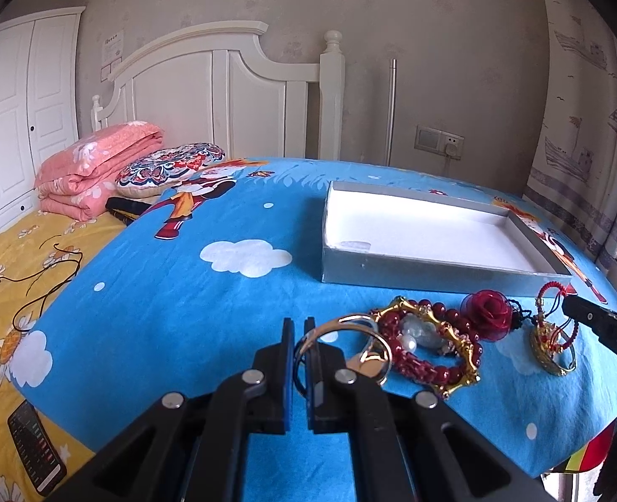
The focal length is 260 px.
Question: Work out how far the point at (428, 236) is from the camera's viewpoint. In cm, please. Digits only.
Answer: 27.9

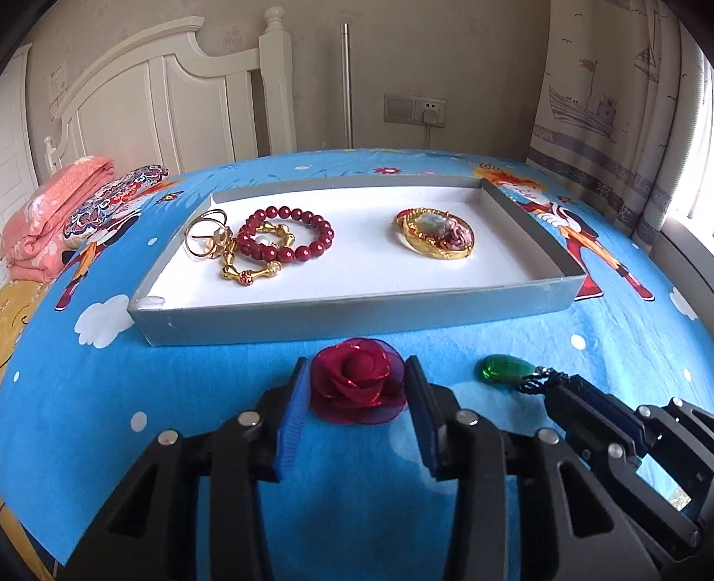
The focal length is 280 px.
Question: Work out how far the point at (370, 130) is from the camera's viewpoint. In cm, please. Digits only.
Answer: 73.5

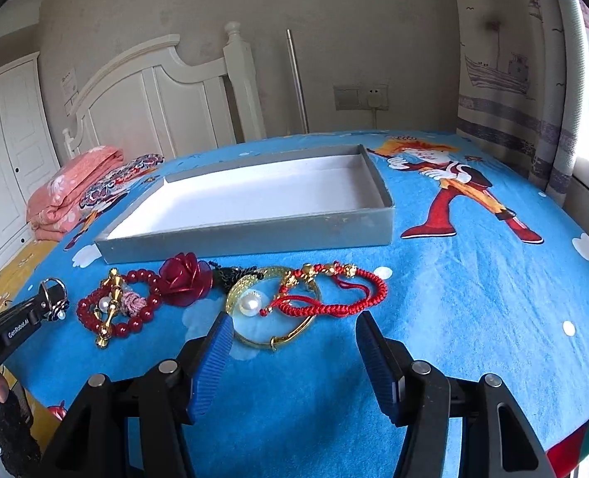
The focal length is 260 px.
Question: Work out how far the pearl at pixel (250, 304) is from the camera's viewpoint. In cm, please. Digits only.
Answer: 14.9

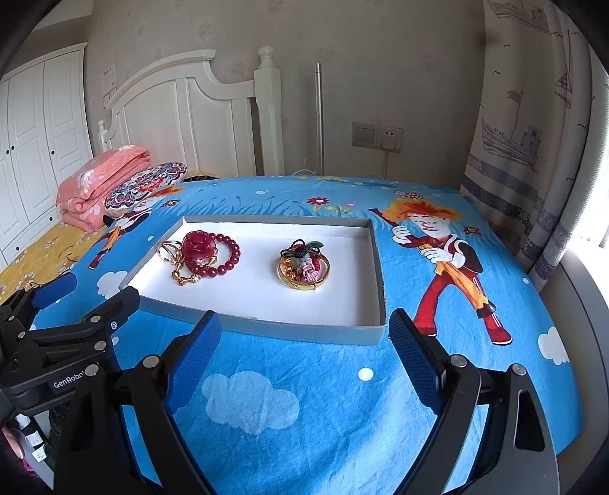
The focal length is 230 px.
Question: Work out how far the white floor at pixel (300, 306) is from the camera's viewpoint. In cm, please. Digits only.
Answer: 23.5

